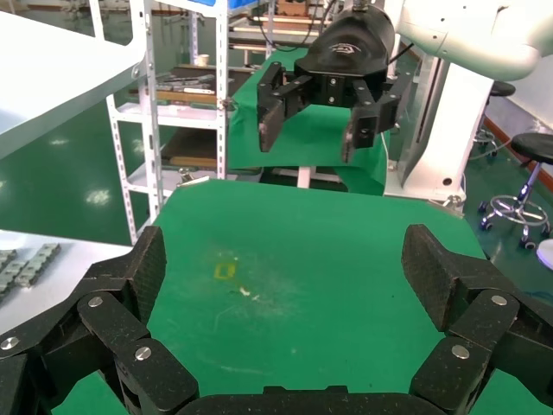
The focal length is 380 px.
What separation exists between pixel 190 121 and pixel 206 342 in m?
1.131

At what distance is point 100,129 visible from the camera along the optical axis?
9.475 ft

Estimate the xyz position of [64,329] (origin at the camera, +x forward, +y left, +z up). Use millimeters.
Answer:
(99, 58, -33)

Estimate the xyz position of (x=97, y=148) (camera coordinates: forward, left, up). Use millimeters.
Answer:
(2652, 1299, 428)

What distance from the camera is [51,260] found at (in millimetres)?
697

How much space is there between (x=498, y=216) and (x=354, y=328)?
7.569 feet

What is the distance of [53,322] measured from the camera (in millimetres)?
97

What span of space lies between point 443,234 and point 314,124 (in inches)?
31.94

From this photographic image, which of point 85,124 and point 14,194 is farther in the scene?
point 85,124

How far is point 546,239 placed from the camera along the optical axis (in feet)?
7.534

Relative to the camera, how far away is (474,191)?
265.7cm

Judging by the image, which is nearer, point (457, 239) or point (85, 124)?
point (457, 239)

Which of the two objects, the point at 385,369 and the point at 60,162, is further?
the point at 60,162

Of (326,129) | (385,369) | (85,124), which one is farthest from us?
(85,124)

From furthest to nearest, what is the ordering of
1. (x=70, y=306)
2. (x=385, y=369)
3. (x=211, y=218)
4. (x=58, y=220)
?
1. (x=58, y=220)
2. (x=211, y=218)
3. (x=385, y=369)
4. (x=70, y=306)

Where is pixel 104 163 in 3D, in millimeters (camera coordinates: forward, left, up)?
(2489, 1171, 296)

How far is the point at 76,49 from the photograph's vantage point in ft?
1.819

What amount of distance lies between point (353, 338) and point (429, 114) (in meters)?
1.546

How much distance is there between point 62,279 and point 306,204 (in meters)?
0.478

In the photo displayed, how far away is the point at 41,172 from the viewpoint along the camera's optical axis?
92.52 inches

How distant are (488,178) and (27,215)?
120.19 inches

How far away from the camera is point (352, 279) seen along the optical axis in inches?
23.29

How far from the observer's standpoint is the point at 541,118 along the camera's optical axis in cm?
288.7
